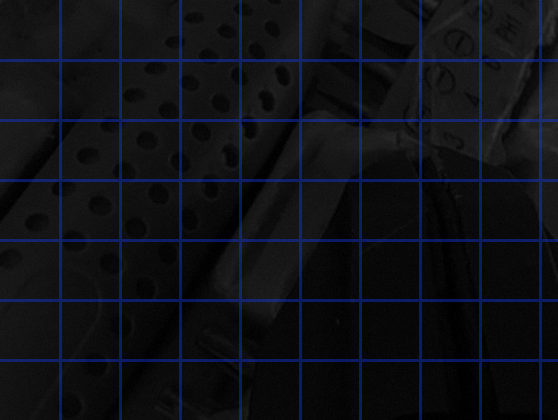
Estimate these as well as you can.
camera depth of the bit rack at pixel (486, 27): 4.4 inches
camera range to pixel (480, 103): 4.2 inches
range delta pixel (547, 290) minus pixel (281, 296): -1.1 inches
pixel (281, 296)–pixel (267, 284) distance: 0.1 inches
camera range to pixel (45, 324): 3.3 inches
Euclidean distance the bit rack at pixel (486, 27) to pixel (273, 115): 1.4 inches
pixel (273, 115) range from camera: 3.9 inches
